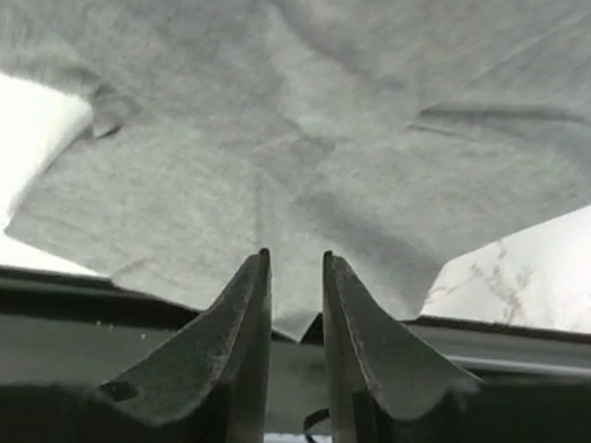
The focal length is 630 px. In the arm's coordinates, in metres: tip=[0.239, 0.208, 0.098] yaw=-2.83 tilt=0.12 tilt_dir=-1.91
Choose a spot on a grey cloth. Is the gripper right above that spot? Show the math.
Grey cloth: pixel (382, 26)
Spot straight below the gripper: (276, 59)
Error right in the image ≈ 0.034 m
Error up in the image ≈ 0.012 m
Image right, in the arm's axes = (cos(yaw), sin(yaw)) = (cos(-2.83), sin(-2.83)) = (-0.952, -0.307)
Image up, in the arm's axes = (-sin(yaw), cos(yaw)) = (0.307, -0.952)
Move = error right × image right + error up × image up = 0.034 × (-0.952, -0.307) + 0.012 × (0.307, -0.952) = (-0.029, -0.022) m
Goal = tip + move = (0.239, 0.208) + (-0.029, -0.022) = (0.210, 0.186) m
Length of the move = √((-0.029)² + (-0.022)²) = 0.036 m
Lined up (within 0.02 m)? 0.036 ≥ 0.02, so no
